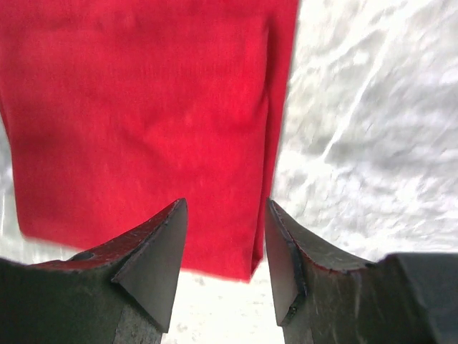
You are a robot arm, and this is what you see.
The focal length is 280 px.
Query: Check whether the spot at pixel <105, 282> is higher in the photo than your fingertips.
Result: No.
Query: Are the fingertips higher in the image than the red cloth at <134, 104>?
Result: No.
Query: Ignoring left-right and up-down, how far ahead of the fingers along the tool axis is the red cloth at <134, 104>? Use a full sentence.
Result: The red cloth at <134, 104> lies ahead of the gripper tips, along the gripper axis, by 9.6 cm.
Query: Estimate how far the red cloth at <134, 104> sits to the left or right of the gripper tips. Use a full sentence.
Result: Lining my fingers up with the red cloth at <134, 104> takes a sideways move of 7.3 cm left.
